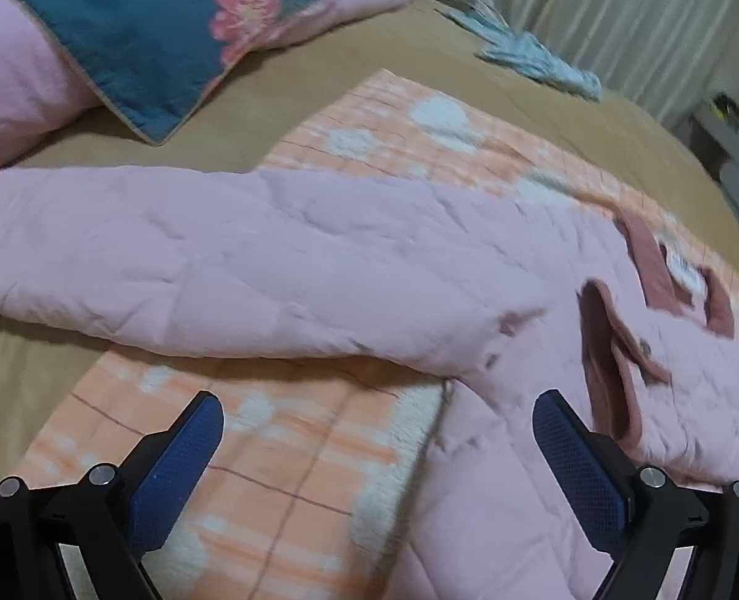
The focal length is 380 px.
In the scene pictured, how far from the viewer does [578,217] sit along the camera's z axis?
363 millimetres

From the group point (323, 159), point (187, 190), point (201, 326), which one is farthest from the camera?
point (323, 159)

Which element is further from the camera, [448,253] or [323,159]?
[323,159]

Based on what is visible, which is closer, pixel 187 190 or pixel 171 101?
pixel 187 190

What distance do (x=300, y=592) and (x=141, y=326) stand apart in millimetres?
160

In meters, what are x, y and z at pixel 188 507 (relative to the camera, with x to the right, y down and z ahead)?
(-0.089, 0.103, 0.153)

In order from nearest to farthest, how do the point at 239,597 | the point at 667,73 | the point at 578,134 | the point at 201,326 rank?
1. the point at 239,597
2. the point at 201,326
3. the point at 578,134
4. the point at 667,73

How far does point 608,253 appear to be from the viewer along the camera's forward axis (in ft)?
1.102

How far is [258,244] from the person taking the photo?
0.754 feet

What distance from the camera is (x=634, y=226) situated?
0.362m

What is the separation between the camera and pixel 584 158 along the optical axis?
54.5 cm

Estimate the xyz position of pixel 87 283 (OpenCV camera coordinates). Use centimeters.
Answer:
(-16.5, -0.8, 17.8)

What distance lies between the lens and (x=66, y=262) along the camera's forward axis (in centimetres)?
18.0

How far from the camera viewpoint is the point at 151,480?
0.067m

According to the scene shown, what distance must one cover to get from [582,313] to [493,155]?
9.94 inches

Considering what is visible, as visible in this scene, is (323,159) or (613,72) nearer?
(323,159)

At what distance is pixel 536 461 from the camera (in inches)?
7.21

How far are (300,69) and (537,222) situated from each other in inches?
15.50

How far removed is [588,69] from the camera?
188.0 centimetres

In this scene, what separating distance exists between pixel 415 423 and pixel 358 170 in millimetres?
243

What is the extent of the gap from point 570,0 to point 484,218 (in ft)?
8.149

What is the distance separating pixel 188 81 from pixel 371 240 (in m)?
0.281

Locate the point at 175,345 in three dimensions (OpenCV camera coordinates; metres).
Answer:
(-0.103, 0.024, 0.184)
